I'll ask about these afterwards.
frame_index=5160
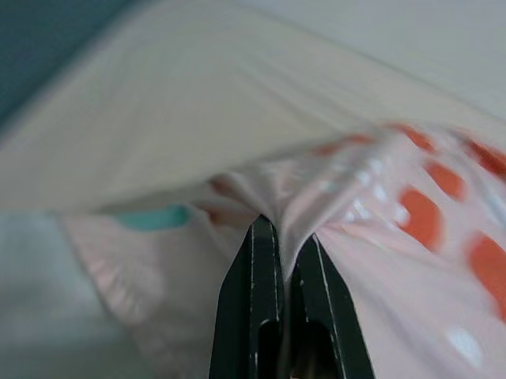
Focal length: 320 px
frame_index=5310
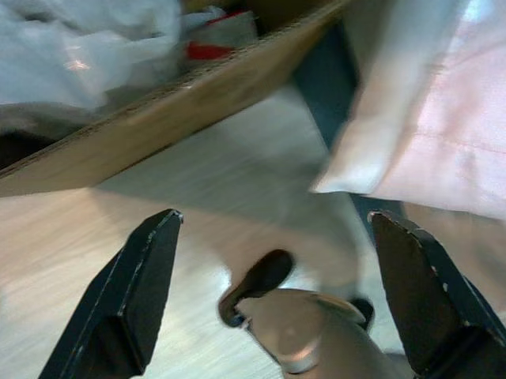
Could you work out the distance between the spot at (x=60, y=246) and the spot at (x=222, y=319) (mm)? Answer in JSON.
{"estimate_mm": 336}
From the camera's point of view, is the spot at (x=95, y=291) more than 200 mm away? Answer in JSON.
{"estimate": false}
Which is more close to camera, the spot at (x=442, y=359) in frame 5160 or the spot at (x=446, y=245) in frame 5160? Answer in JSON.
{"estimate": "spot at (x=442, y=359) in frame 5160"}
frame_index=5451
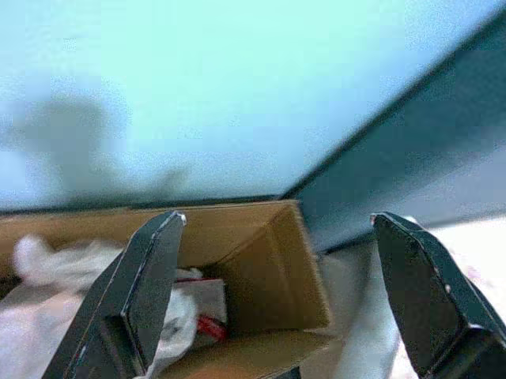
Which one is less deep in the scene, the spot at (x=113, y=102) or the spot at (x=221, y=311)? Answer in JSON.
{"estimate": "spot at (x=113, y=102)"}
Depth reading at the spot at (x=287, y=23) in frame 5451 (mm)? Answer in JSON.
{"estimate_mm": 234}
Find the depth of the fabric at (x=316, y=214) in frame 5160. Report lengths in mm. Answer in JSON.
{"estimate_mm": 103}
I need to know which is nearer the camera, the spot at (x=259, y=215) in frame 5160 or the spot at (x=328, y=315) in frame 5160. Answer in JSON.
{"estimate": "spot at (x=328, y=315) in frame 5160"}
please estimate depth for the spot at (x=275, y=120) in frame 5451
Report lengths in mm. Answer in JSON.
{"estimate_mm": 340}
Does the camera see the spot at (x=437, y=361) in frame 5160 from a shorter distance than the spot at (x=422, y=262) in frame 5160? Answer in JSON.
{"estimate": true}
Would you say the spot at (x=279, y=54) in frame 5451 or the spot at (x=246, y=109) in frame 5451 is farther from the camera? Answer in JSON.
{"estimate": "spot at (x=246, y=109) in frame 5451"}
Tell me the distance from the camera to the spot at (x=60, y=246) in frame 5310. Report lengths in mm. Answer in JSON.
{"estimate_mm": 598}
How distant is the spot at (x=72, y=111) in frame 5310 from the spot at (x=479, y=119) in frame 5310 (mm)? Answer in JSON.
{"estimate_mm": 302}
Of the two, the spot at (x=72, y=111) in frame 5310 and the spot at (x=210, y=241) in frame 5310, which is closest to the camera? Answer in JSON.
{"estimate": "spot at (x=72, y=111) in frame 5310"}
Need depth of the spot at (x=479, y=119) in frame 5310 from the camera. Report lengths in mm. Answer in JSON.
{"estimate_mm": 190}
